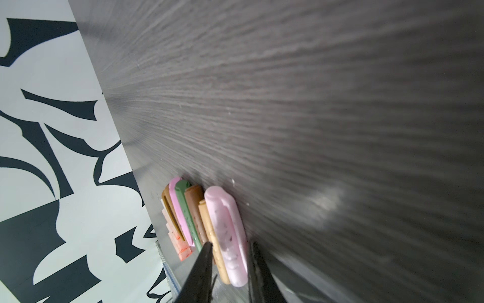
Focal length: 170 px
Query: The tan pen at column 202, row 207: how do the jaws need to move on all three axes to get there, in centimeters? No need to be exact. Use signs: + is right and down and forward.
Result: -2, -1, +2
